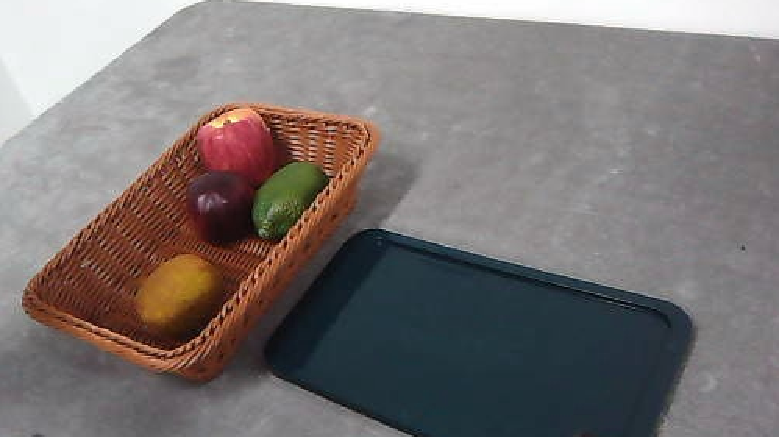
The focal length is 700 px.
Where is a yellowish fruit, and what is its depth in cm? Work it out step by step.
Location: (181, 292)
Edge pixels: (146, 327), (211, 262)
Size in pixels = √((211 − 146)² + (327 − 262)²) = 92 px
Physical size ≈ 7.2 cm
Distance from the camera = focal length × physical size / size in pixels = 700 × 7.2 / 92 = 54.8 cm
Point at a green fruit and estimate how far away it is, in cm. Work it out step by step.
Location: (291, 197)
Edge pixels: (255, 231), (313, 164)
Size in pixels = √((313 − 255)² + (231 − 164)²) = 89 px
Physical size ≈ 7.7 cm
Distance from the camera = focal length × physical size / size in pixels = 700 × 7.7 / 89 = 60.6 cm
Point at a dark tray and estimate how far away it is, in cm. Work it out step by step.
Location: (481, 355)
Edge pixels: (313, 283), (663, 417)
Size in pixels = √((663 − 313)² + (417 − 283)²) = 375 px
Physical size ≈ 27.1 cm
Distance from the camera = focal length × physical size / size in pixels = 700 × 27.1 / 375 = 50.6 cm
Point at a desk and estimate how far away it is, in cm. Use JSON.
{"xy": [548, 103], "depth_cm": 68.6}
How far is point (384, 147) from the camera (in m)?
0.70
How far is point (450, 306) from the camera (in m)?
0.53
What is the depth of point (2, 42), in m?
1.40
